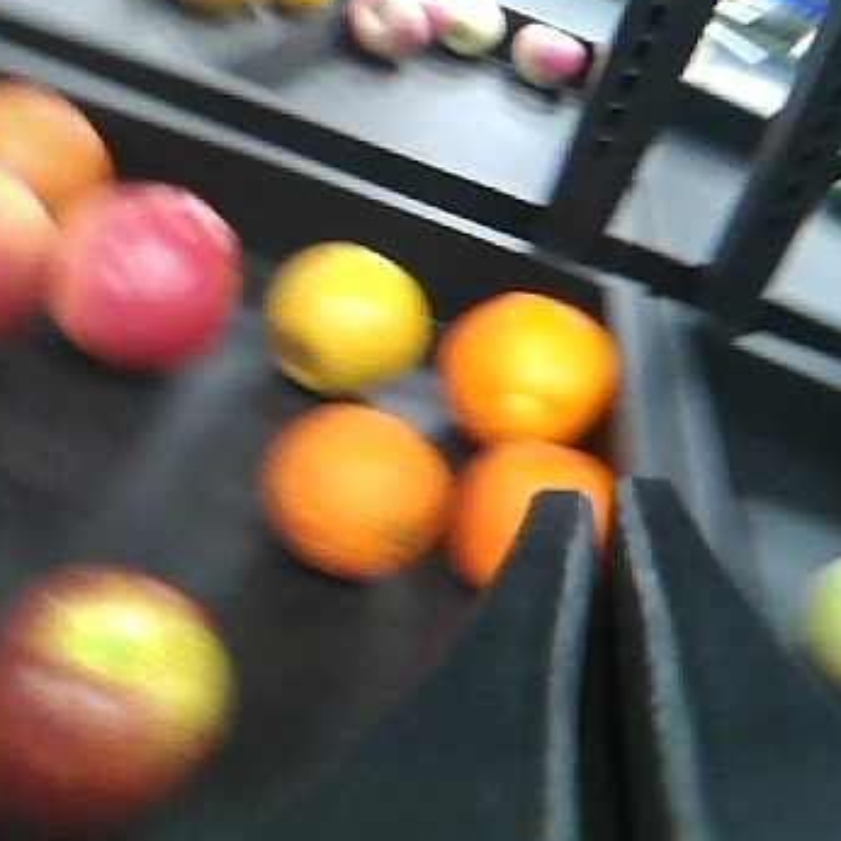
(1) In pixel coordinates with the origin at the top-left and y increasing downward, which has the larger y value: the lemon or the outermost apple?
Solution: The outermost apple.
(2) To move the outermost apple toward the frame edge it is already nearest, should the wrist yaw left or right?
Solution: Right.
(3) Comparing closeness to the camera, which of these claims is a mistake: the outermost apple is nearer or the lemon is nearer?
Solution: The lemon is nearer.
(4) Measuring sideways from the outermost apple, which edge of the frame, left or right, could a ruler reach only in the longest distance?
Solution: Right.
